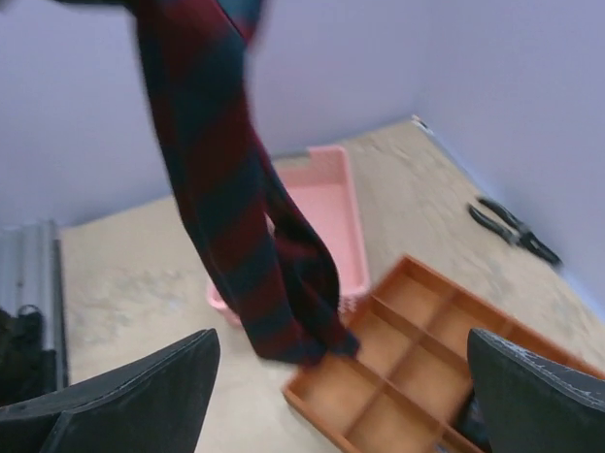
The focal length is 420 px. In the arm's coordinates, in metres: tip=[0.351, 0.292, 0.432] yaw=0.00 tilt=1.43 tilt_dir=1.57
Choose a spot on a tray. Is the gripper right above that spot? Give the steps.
Tray: at (382, 401)
Going straight down, the gripper lands: below the image
Offset right in the image ≈ 0.047 m
Offset up in the image ≈ 0.108 m
Image right, in the arm's axes = (cos(yaw), sin(yaw)) = (cos(0.00), sin(0.00)) = (1.000, 0.000)
Image up, in the arm's axes = (-sin(yaw), cos(yaw)) = (0.000, 1.000)
Move = offset right × image right + offset up × image up = 0.047 × (1.000, 0.000) + 0.108 × (0.000, 1.000) = (0.047, 0.108) m
Goal = tip + move = (0.351, 0.292) + (0.047, 0.108) = (0.398, 0.400) m
Length of the move = √(0.047² + 0.108²) = 0.118 m
Lined up (within 0.02 m)? 0.118 ≥ 0.02, so no
